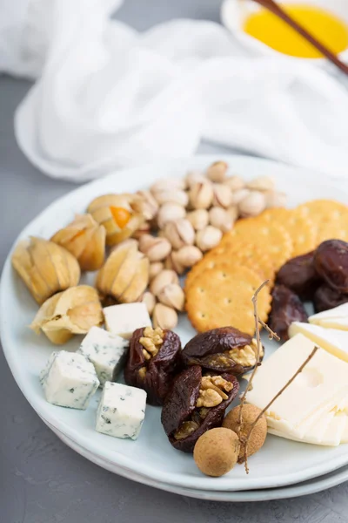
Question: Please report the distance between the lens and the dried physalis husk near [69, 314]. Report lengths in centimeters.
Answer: The camera is 55.3 cm from the dried physalis husk near [69, 314].

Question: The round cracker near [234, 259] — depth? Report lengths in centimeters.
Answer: Estimated at 61.0 cm.

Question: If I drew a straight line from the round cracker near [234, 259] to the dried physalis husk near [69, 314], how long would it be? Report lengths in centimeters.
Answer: About 11.2 cm, straight-line.

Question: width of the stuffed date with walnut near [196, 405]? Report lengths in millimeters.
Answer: Just about 30 mm.

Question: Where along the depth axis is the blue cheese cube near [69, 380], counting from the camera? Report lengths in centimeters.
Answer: Maybe 50.9 cm.

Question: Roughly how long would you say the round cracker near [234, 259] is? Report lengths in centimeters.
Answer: I'd guess 4.7 cm.

